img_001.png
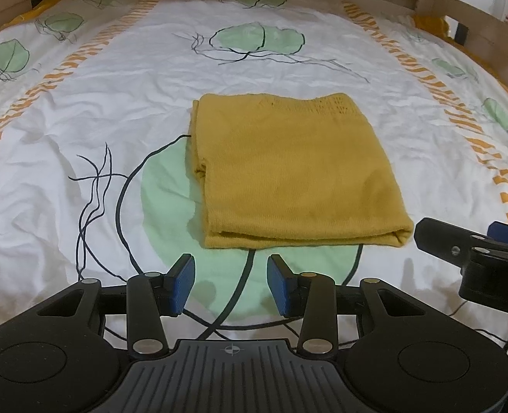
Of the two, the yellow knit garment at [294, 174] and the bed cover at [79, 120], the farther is the bed cover.
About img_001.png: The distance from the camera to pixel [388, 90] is 45.6cm.
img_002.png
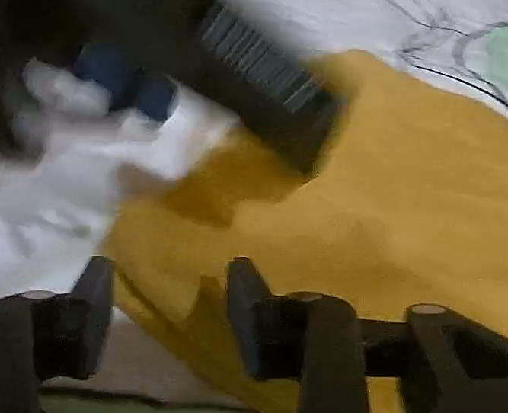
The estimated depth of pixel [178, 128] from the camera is 27.0cm.
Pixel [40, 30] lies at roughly 12.7cm from the camera.
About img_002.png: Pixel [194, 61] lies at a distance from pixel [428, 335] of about 7.6cm.
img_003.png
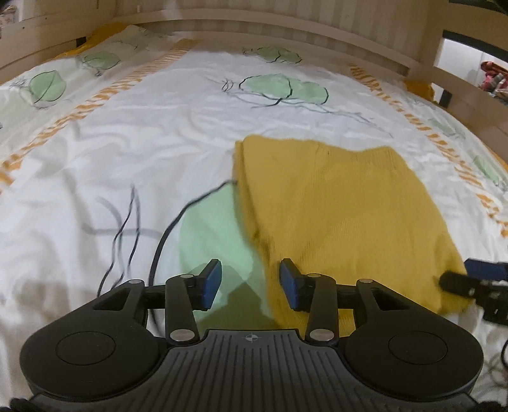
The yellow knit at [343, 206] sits 18.8cm from the camera.
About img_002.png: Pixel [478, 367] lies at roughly 8.3cm from the camera.
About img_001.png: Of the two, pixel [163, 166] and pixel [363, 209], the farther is pixel [163, 166].
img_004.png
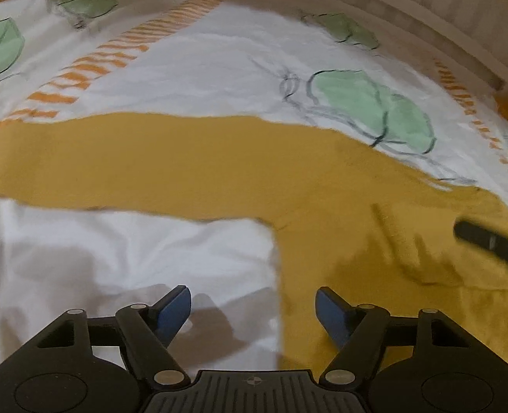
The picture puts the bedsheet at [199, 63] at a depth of 37.0cm.
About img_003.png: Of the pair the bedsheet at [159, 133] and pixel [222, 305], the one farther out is the bedsheet at [159, 133].
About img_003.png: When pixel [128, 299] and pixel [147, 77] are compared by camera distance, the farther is pixel [147, 77].
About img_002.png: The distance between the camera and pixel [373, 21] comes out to 44.3cm.
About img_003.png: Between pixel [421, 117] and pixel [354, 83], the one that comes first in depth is pixel [421, 117].
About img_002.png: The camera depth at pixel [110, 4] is 11.4cm.
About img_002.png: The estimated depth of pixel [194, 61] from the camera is 12.3cm.
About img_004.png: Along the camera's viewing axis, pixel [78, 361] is 5.7cm out.
